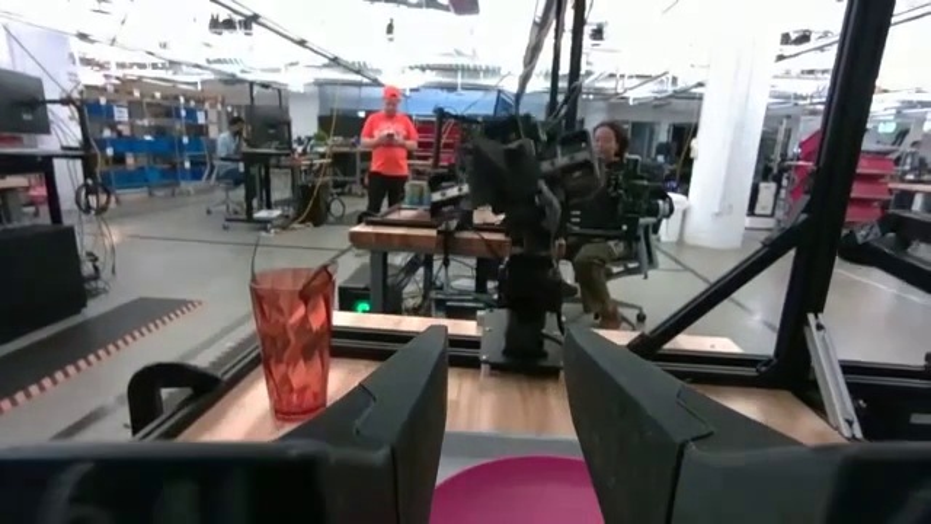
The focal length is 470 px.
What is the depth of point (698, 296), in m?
0.616
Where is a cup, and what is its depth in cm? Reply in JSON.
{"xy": [291, 342], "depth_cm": 49.9}
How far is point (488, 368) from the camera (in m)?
0.649
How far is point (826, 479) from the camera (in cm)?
3.9
